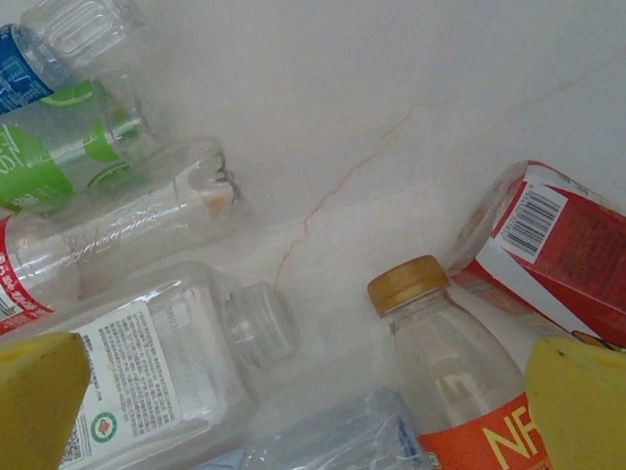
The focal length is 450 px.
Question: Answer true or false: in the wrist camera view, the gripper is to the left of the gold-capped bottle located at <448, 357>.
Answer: true

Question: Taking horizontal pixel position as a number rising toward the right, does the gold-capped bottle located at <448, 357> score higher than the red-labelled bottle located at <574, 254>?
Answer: no

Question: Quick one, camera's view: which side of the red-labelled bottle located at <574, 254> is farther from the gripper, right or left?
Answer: right

